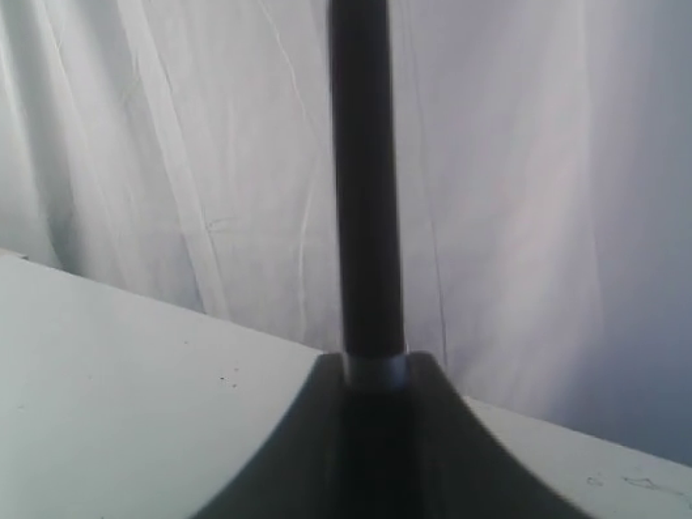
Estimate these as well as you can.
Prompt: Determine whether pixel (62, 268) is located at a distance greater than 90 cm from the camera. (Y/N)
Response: Y

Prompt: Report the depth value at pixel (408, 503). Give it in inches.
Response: Looks like 3.9 in.

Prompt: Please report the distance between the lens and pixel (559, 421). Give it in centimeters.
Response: I'd say 56.2 cm.

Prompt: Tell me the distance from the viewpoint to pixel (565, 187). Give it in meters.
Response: Maybe 0.475 m.

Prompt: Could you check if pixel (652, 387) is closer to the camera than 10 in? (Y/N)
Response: N

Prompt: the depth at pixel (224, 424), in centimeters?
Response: That's 54.6 cm.

